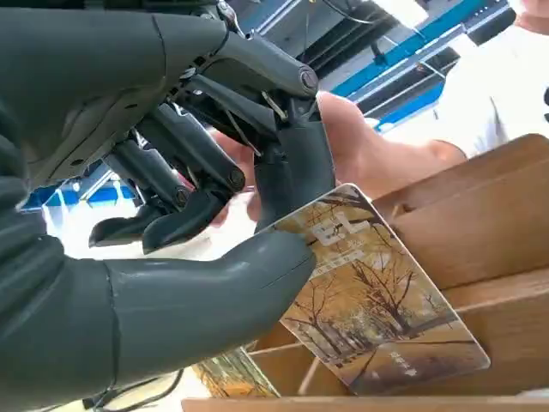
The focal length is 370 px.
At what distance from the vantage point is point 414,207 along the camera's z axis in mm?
241

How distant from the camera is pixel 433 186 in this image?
232 mm

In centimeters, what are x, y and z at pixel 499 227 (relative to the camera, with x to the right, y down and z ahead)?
(12.6, 1.2, 19.8)

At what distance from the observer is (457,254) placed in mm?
214

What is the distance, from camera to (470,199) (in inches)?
7.94

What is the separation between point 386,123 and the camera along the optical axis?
106.91 inches

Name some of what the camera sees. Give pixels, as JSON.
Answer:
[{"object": "card", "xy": [371, 318]}]

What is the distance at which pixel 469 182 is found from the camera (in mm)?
218

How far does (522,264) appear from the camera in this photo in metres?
0.196

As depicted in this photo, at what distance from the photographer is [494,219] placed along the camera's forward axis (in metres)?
0.198
